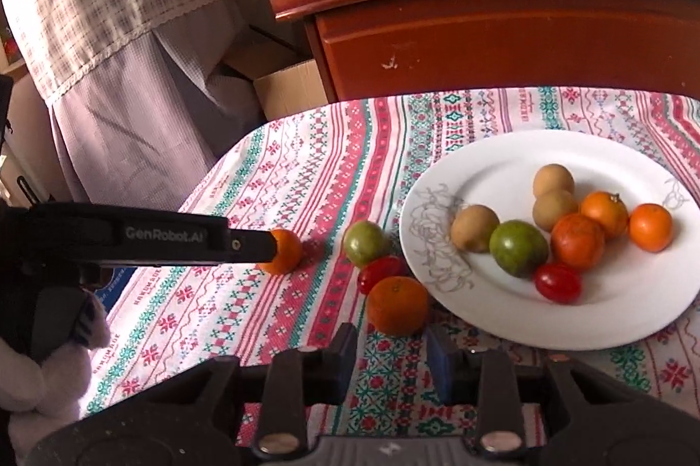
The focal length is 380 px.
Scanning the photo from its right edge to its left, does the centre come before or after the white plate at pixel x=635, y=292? After
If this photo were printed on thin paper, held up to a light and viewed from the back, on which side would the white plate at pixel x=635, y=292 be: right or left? Left
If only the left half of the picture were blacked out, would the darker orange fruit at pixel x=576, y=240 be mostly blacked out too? No
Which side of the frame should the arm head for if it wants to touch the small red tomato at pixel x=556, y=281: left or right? Right
